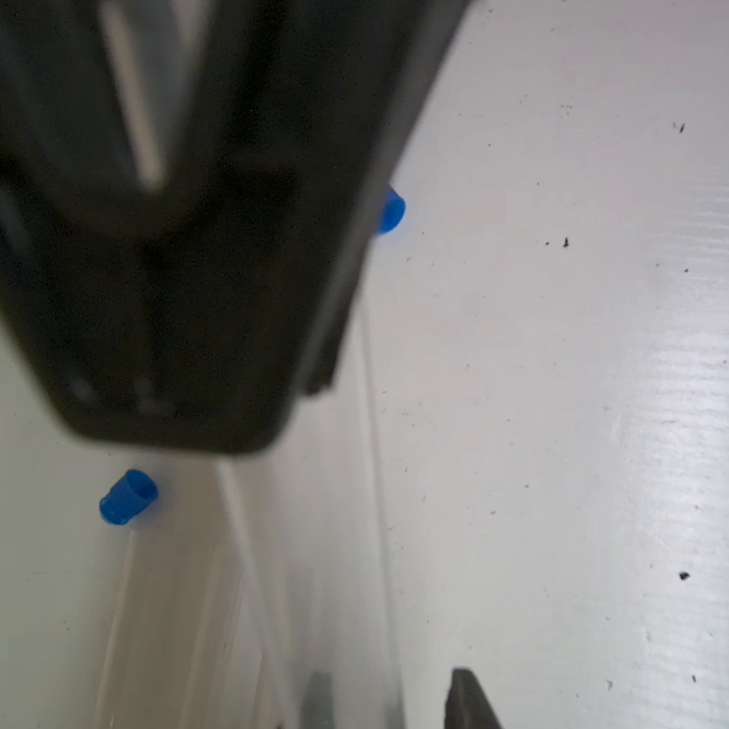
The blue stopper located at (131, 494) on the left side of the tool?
yes

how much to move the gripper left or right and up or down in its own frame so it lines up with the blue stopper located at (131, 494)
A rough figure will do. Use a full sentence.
Aligning the claw with the blue stopper located at (131, 494) in gripper coordinates takes 108 millimetres left and 27 millimetres down.

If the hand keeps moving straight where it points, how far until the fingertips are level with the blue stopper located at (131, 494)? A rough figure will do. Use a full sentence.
The fingertips would draw even with the blue stopper located at (131, 494) after a forward move of 105 millimetres.

